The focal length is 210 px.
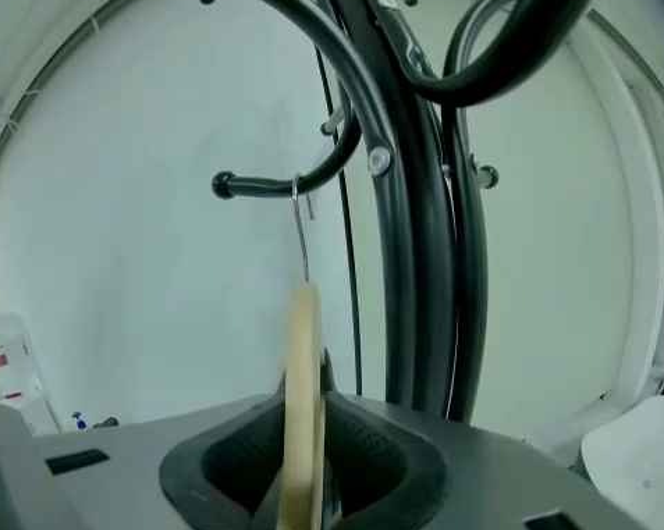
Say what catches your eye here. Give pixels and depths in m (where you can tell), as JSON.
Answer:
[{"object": "wooden hanger", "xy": [301, 406]}, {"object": "wire hook", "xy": [301, 234]}, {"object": "low peg", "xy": [265, 189], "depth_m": 0.135}]

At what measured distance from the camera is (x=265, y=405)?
0.077 meters

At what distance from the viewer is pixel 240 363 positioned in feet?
1.184

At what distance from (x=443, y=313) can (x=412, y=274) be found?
2.6 centimetres

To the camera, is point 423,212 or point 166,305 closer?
point 423,212

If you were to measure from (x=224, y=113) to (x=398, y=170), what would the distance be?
1.466 feet

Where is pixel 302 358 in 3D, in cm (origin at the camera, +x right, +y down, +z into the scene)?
(-1.3, 4.3, 9.1)

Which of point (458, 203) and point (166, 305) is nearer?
point (458, 203)

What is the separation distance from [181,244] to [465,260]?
1.461 feet

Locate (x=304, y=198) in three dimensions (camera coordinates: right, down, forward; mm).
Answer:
(-46, -115, 354)

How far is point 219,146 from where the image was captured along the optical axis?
1.150ft

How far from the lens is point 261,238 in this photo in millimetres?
356

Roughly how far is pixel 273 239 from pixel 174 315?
26.9cm

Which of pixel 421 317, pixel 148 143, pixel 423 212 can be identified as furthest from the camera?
pixel 148 143

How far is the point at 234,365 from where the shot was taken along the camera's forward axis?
0.361 metres

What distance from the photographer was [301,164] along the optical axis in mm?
353

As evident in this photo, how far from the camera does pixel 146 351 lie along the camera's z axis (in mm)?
358

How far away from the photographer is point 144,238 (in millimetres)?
353
